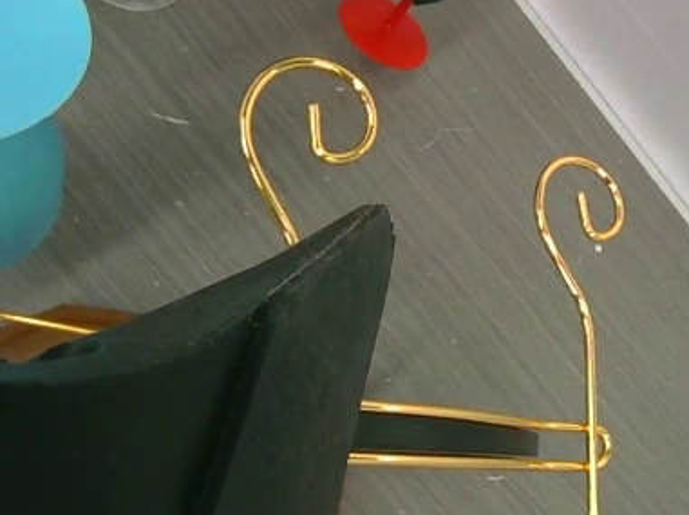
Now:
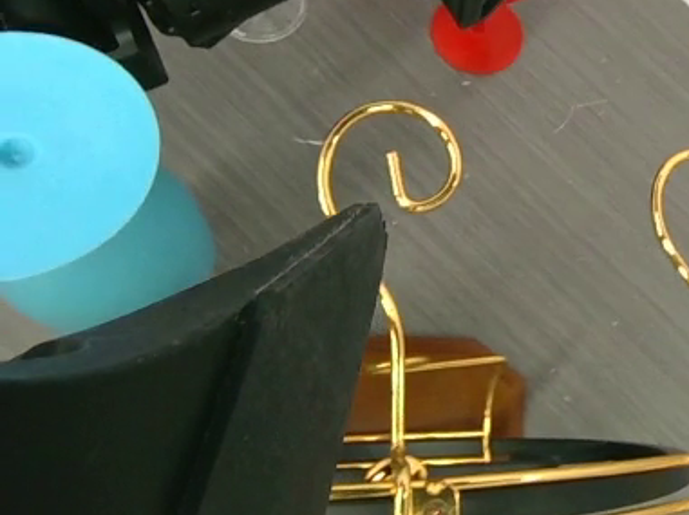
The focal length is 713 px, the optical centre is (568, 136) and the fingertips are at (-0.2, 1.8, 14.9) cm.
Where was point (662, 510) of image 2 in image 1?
[516, 463]
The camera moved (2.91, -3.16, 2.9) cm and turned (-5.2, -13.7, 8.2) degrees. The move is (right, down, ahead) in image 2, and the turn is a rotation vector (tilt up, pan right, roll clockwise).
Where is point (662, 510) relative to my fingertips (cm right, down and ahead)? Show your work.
Match in image 1: (516, 463)
Lens distortion: small
With the camera's turn undone = (516, 463) rotated by (5.2, 13.7, -8.2) degrees = (728, 385)
Shift in y = 385 - 510 = -125 px
Pixels from centre = 385 - 136 = 249 px
Depth = (focal length * move down - pixels from centre * move ahead) / shift = (713 * (-3.16) - 249 * 2.9) / (-125) = (-2253.08 - 722.1) / (-125) = -2975.18 / (-125) = 23.8 cm
Right of the camera = (x - centre x) * depth / focal length = (662 - 568) * 23.8 / 713 = 3.1 cm
Down from the camera = (y - centre y) * depth / focal length = (510 - 136) * 23.8 / 713 = 12.5 cm
From the fingertips = (right, down, depth) - fingertips = (3.1, 12.5, 23.8) - (-0.2, 1.8, 14.9) = (3.3, 10.7, 8.9) cm
Is that point where the fingertips would close? no
